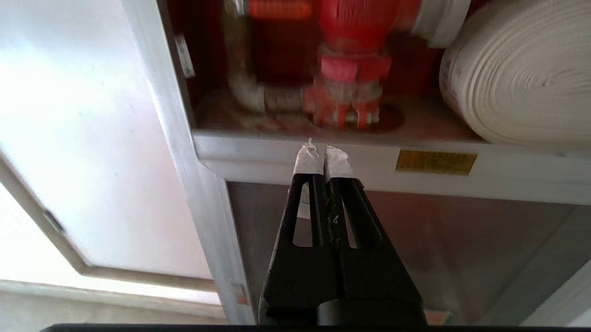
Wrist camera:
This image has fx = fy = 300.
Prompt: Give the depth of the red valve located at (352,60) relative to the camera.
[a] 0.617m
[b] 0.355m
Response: [b]

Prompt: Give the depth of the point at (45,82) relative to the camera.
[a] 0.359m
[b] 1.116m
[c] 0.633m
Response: [c]

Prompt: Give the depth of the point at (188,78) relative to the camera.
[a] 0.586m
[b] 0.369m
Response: [b]

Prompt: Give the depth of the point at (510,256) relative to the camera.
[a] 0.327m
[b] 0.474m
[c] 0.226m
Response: [b]

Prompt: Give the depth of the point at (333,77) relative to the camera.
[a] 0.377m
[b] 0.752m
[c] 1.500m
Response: [a]

